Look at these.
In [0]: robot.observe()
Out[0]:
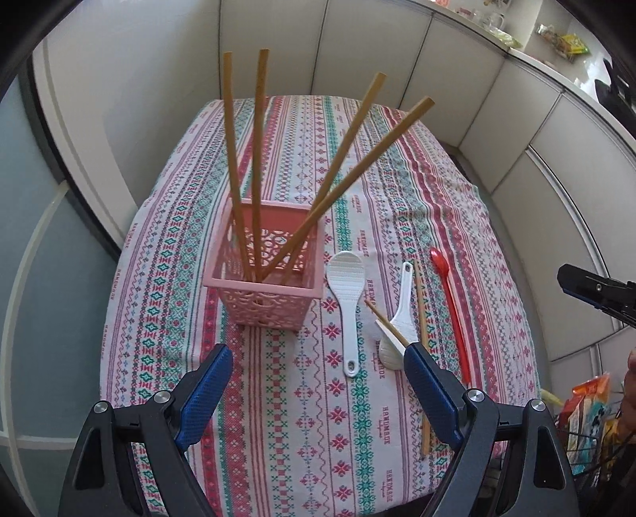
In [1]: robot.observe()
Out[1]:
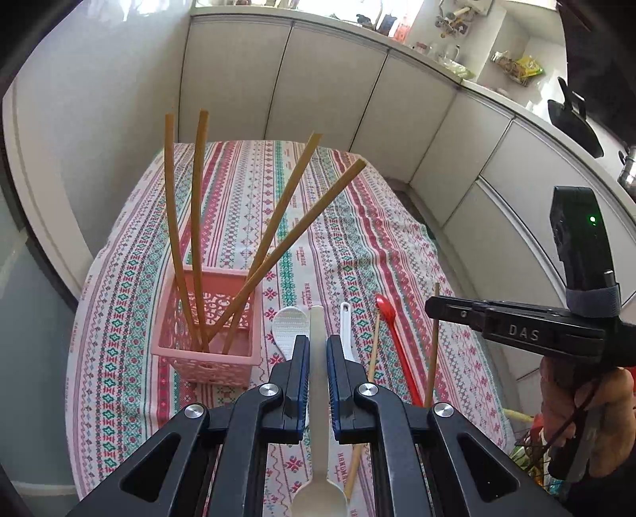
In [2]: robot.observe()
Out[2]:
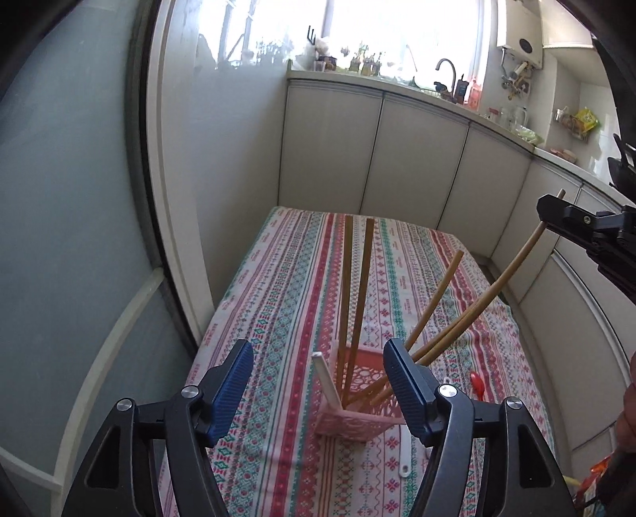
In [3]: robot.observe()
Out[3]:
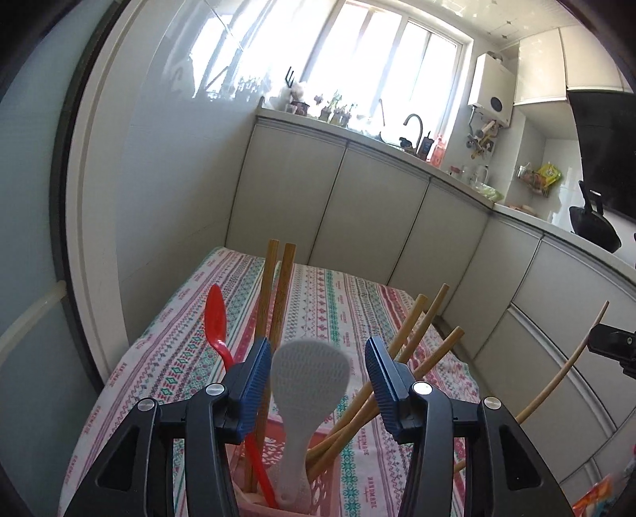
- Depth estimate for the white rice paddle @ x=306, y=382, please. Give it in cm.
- about 10.8 centimeters
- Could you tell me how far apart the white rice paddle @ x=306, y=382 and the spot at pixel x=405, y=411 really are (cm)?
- about 5.1 centimeters
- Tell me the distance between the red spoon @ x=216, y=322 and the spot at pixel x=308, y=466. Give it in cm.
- about 12.4 centimeters
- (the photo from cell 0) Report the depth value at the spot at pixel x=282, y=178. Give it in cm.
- about 34.3 centimeters
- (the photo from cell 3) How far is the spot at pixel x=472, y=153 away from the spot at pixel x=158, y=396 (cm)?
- about 199.3 centimeters
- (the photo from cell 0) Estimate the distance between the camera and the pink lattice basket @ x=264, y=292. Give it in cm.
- about 15.0 centimeters
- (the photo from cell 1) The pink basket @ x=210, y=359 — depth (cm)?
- about 14.2 centimeters
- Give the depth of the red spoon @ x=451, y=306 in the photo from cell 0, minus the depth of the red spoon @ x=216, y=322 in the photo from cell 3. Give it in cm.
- 12.8 centimeters
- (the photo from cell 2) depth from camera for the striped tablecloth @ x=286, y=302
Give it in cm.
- about 40.1 centimeters
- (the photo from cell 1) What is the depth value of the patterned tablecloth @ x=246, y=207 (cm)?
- about 39.7 centimeters
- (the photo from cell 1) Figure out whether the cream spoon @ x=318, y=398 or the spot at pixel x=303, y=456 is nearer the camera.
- the cream spoon @ x=318, y=398
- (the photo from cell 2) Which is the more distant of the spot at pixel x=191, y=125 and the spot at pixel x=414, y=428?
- the spot at pixel x=191, y=125
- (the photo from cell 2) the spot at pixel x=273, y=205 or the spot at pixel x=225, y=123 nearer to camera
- the spot at pixel x=225, y=123
